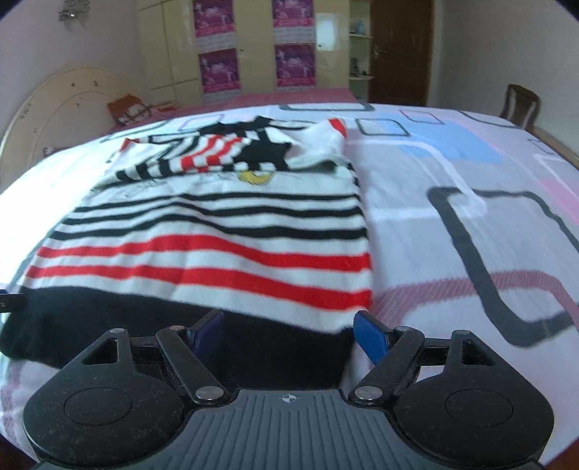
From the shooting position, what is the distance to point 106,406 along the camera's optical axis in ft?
0.14

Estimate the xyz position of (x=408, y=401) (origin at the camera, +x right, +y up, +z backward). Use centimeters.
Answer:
(2.7, -3.5, -5.0)

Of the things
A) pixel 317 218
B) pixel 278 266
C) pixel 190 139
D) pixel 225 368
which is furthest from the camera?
pixel 190 139

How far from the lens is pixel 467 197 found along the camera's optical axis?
30.9 cm

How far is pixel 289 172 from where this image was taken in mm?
358

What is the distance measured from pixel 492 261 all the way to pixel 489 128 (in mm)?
609

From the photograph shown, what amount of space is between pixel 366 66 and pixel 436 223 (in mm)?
3138

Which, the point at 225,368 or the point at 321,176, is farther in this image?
the point at 321,176

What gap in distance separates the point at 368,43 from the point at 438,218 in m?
3.15

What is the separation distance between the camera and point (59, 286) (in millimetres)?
217

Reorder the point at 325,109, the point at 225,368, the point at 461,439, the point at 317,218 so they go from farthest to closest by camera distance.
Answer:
the point at 325,109, the point at 317,218, the point at 225,368, the point at 461,439

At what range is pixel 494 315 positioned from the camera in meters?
0.18

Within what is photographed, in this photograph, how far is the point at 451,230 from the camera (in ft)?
0.86

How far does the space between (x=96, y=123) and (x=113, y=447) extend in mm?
2198

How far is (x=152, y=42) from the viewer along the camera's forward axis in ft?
6.02

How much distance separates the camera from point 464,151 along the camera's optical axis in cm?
43.3

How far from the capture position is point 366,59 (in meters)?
2.44

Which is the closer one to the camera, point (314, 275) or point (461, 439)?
point (461, 439)

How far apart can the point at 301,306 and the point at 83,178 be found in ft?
1.80

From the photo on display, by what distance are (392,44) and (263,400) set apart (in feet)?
11.67

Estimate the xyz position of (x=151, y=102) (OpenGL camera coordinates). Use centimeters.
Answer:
(-147.0, 155.9, -228.3)

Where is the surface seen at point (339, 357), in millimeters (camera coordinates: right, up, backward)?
(33, -72, -169)

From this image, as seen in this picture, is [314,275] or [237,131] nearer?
[314,275]
